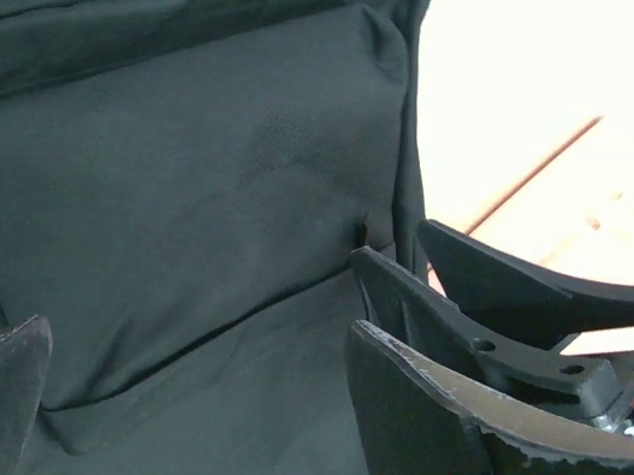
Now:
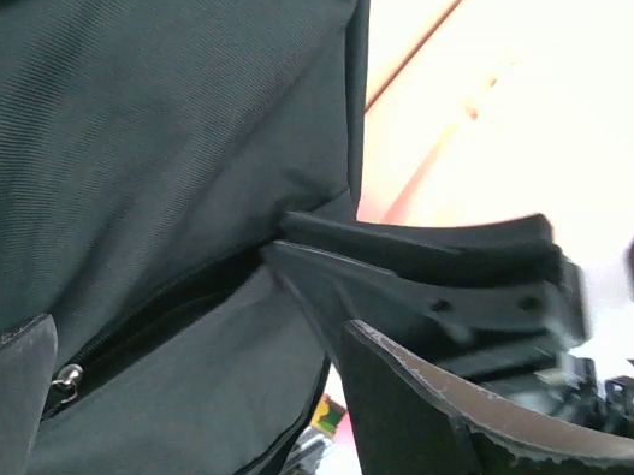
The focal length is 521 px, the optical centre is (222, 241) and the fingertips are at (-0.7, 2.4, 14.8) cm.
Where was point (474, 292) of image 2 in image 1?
[523, 346]
